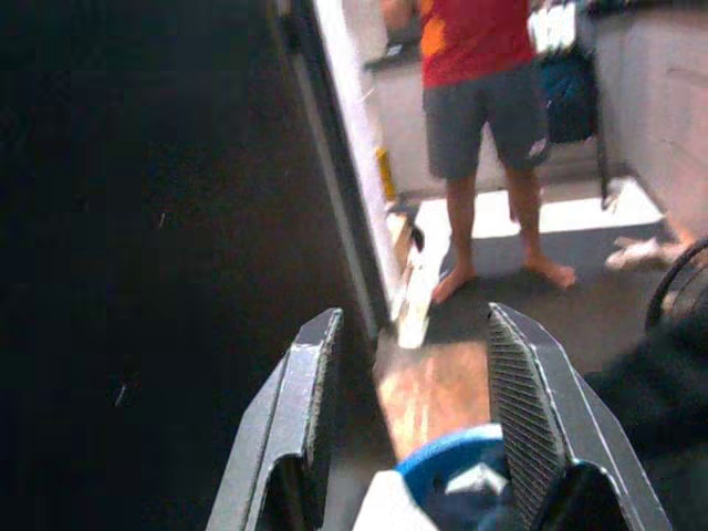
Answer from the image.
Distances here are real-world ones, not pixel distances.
What's the spatial distance between the spot at x=566, y=514 and the spot at x=269, y=394?
Answer: 5.2 cm
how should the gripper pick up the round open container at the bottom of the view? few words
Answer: Pinch its rim gently, keep it upright
What's the range from the camera to the spot at x=490, y=133?
Answer: 135.4 cm
What depth would a depth sensor at the camera report for the spot at x=524, y=377?
Answer: 8.4 cm
which of the spot at x=566, y=514 and the spot @ x=459, y=459 does the camera see from farther away
Answer: The spot @ x=459, y=459
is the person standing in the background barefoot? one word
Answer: Yes
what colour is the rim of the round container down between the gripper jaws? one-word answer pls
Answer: Blue
